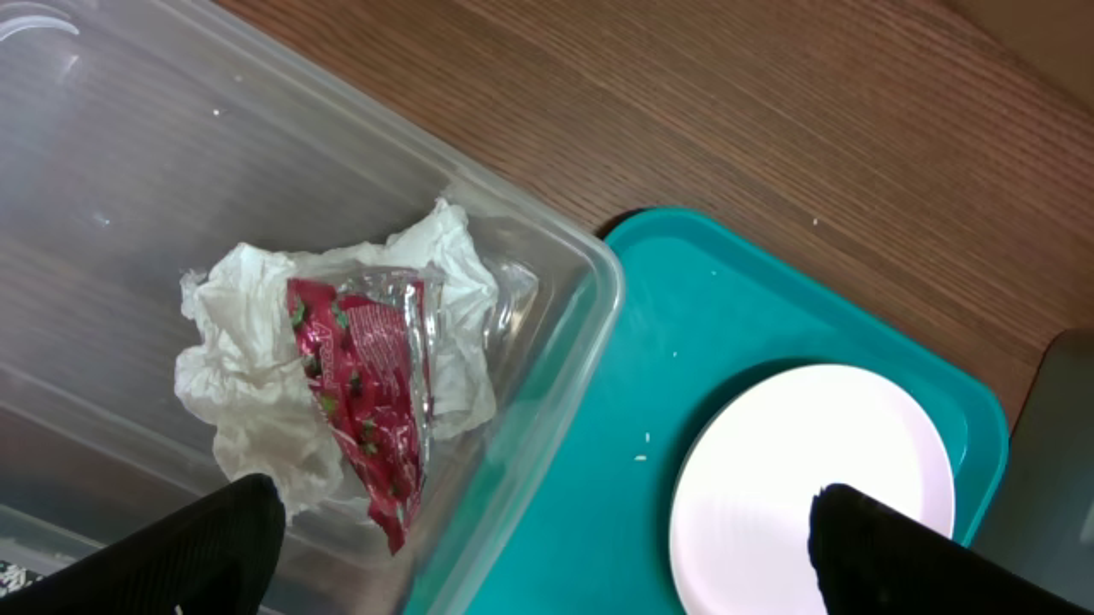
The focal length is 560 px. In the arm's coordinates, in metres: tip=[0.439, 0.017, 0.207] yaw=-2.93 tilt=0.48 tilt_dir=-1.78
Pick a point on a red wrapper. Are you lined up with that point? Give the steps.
Red wrapper: pixel (363, 318)
Going straight down, the gripper lands at: (471, 370)
Gap right in the image ≈ -0.047 m
Gap up in the image ≈ 0.027 m
Image right, in the arm's axes = (cos(yaw), sin(yaw)) = (cos(-2.93), sin(-2.93)) = (-0.978, -0.210)
Image up, in the arm's axes = (-sin(yaw), cos(yaw)) = (0.210, -0.978)
Move = gap right × image right + gap up × image up = -0.047 × (-0.978, -0.210) + 0.027 × (0.210, -0.978) = (0.052, -0.017) m
Goal = tip + move = (0.439, 0.017) + (0.052, -0.017) = (0.491, 0.000) m
Distance to move = √(0.052² + (-0.017)²) = 0.055 m
Lined up (within 0.02 m)? 0.055 ≥ 0.02, so no
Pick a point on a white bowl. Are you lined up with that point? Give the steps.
White bowl: pixel (826, 426)
Going straight down, the gripper lands at: (471, 370)
Gap right in the image ≈ 0.217 m
Gap up in the image ≈ -0.043 m
Image right, in the arm's axes = (cos(yaw), sin(yaw)) = (cos(-2.93), sin(-2.93)) = (-0.978, -0.210)
Image up, in the arm's axes = (-sin(yaw), cos(yaw)) = (0.210, -0.978)
Move = gap right × image right + gap up × image up = 0.217 × (-0.978, -0.210) + (-0.043) × (0.210, -0.978) = (-0.221, -0.004) m
Goal = tip + move = (0.439, 0.017) + (-0.221, -0.004) = (0.218, 0.013) m
Distance to move = √((-0.221)² + (-0.004)²) = 0.221 m
Lined up (within 0.02 m)? 0.221 ≥ 0.02, so no
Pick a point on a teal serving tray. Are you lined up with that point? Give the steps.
Teal serving tray: pixel (727, 318)
Going straight down, the gripper lands at: (471, 370)
Gap right in the image ≈ 0.152 m
Gap up in the image ≈ 0.024 m
Image right, in the arm's axes = (cos(yaw), sin(yaw)) = (cos(-2.93), sin(-2.93)) = (-0.978, -0.210)
Image up, in the arm's axes = (-sin(yaw), cos(yaw)) = (0.210, -0.978)
Move = gap right × image right + gap up × image up = 0.152 × (-0.978, -0.210) + 0.024 × (0.210, -0.978) = (-0.144, -0.055) m
Goal = tip + move = (0.439, 0.017) + (-0.144, -0.055) = (0.295, -0.038) m
Distance to move = √((-0.144)² + (-0.055)²) = 0.154 m
Lined up (within 0.02 m)? 0.154 ≥ 0.02, so no
